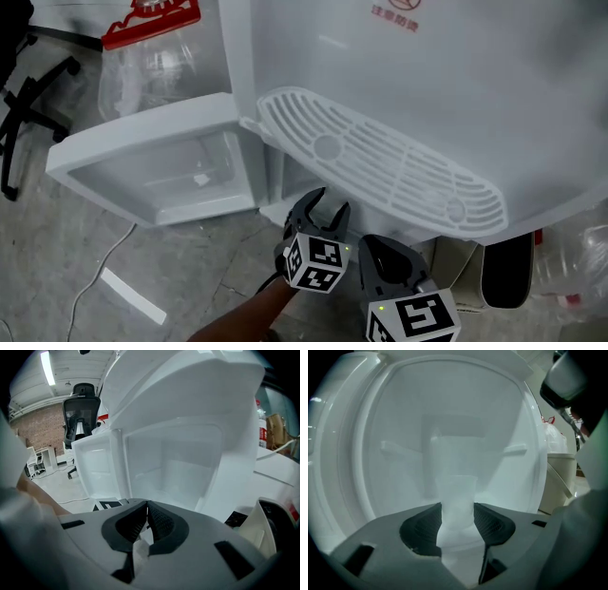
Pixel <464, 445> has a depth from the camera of 221 mm.
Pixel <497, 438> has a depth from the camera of 221 mm.
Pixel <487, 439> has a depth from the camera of 226 mm.
